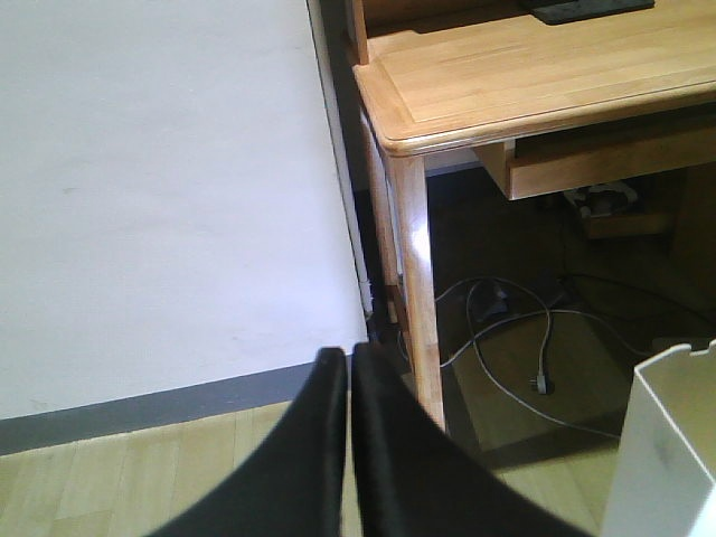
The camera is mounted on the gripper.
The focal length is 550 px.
Taking depth into account, point (55, 477) and point (214, 307) are 53.6cm apart.
In this photo, of point (694, 331) and point (286, 266), the one closer to the camera is point (286, 266).
From the viewpoint of this photo, point (469, 376) is 129.8cm away.
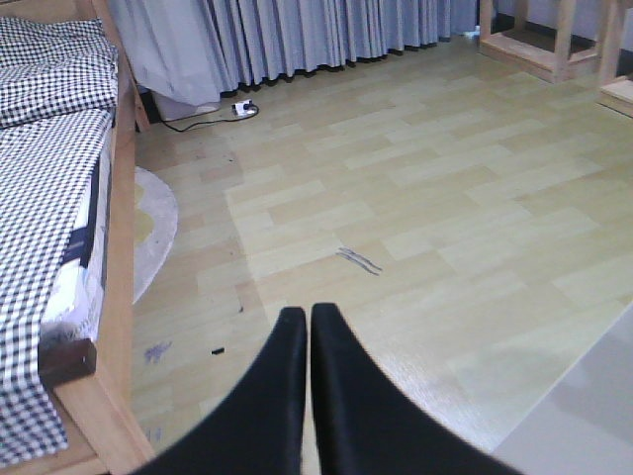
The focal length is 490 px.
Taking depth into account, point (540, 94) and point (568, 20) are 34.6cm apart.
In this photo, of point (371, 412) and point (210, 123), the one closer to the camera is point (371, 412).
From the viewpoint of this photo, point (391, 445) is 6.4cm away.
